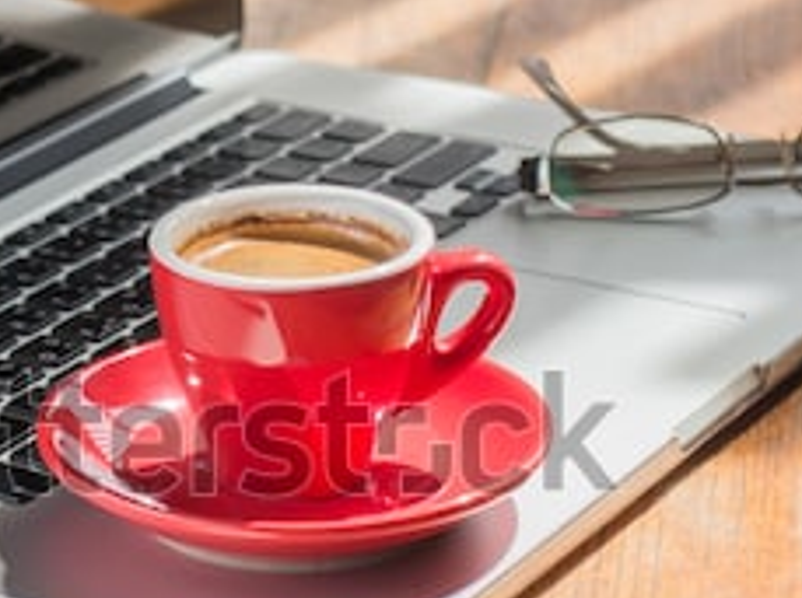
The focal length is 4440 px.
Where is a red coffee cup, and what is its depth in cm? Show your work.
Pixel: (313, 326)
Edge pixels: (176, 365), (509, 271)
Span in the image = √((509 - 176)² + (365 - 271)²) = 346 px
Actual span ≈ 8.4 cm
Depth = focal length · actual span / span in the image = 4440 · 8.4 / 346 = 107.8 cm
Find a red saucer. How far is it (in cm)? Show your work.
Pixel: (180, 498)
Edge pixels: (43, 459), (537, 466)
Span in the image = √((537 - 43)² + (466 - 459)²) = 494 px
Actual span ≈ 12.2 cm
Depth = focal length · actual span / span in the image = 4440 · 12.2 / 494 = 109.7 cm
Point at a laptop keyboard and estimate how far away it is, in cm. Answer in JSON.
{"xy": [57, 302], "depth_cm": 121.5}
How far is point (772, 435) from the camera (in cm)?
116.2
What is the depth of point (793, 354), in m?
1.182
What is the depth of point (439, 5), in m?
1.531
